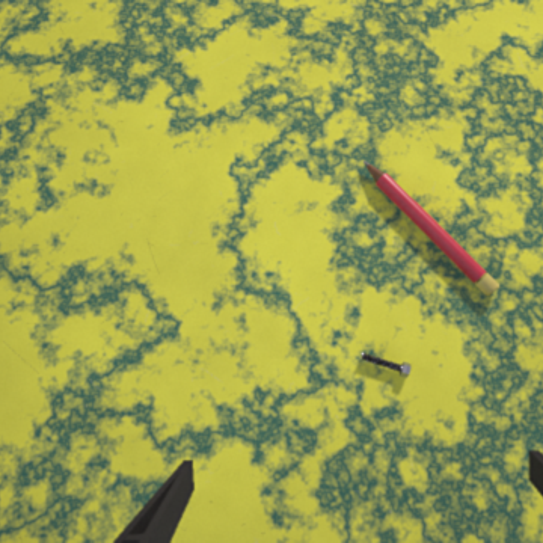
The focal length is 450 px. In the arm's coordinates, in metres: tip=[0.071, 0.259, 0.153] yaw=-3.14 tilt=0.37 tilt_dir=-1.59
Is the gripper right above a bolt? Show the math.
Bolt: pixel (388, 364)
Going straight down, the gripper lands at: (342, 436)
Gap right in the picture ≈ 0.023 m
Gap up in the picture ≈ 0.033 m
Picture right, in the arm's axes = (cos(yaw), sin(yaw)) = (cos(-3.14), sin(-3.14)) = (-1.000, -0.002)
Picture up, in the arm's axes = (-sin(yaw), cos(yaw)) = (0.002, -1.000)
Move = gap right · picture right + gap up · picture up = 0.023 · (-1.000, -0.002) + 0.033 · (0.002, -1.000) = (-0.023, -0.033) m
Target = tip + move = (0.071, 0.259) + (-0.023, -0.033) = (0.048, 0.226) m
Distance to move = √((-0.023)² + (-0.033)²) = 0.040 m
Lined up (within 0.02 m)? 0.040 ≥ 0.02, so no
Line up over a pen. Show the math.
Pen: pixel (433, 231)
Going straight down, the gripper lands at: (342, 436)
Gap right in the picture ≈ 0.050 m
Gap up in the picture ≈ 0.099 m
Picture right, in the arm's axes = (cos(yaw), sin(yaw)) = (cos(-3.14), sin(-3.14)) = (-1.000, -0.002)
Picture up, in the arm's axes = (-sin(yaw), cos(yaw)) = (0.002, -1.000)
Move = gap right · picture right + gap up · picture up = 0.050 · (-1.000, -0.002) + 0.099 · (0.002, -1.000) = (-0.050, -0.099) m
Target = tip + move = (0.071, 0.259) + (-0.050, -0.099) = (0.021, 0.160) m
Distance to move = √((-0.050)² + (-0.099)²) = 0.111 m
Lined up to begin with (within 0.02 m)? 0.111 ≥ 0.02, so no
